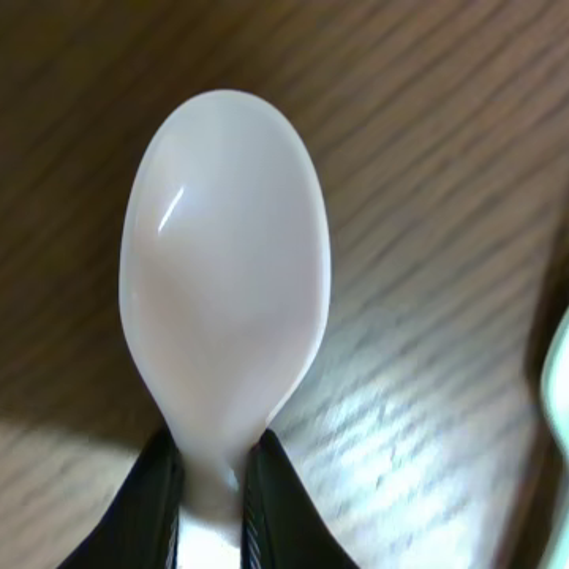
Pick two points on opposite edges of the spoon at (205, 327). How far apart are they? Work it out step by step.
Real size ≈ 3.3 cm
Edge pixels: (124, 325), (323, 331)
Apparent size = √((323 - 124)² + (331 - 325)²) = 199 px
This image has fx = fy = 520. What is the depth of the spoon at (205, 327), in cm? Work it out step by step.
Depth = focal length · real size / apparent size = 520 · 3.3 / 199 = 8.6 cm
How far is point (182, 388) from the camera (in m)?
0.088
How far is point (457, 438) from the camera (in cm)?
10.0
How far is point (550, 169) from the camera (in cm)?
8.5
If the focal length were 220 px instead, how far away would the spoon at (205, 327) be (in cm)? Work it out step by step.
Depth = focal length · real size / apparent size = 220 · 3.3 / 199 = 3.6 cm
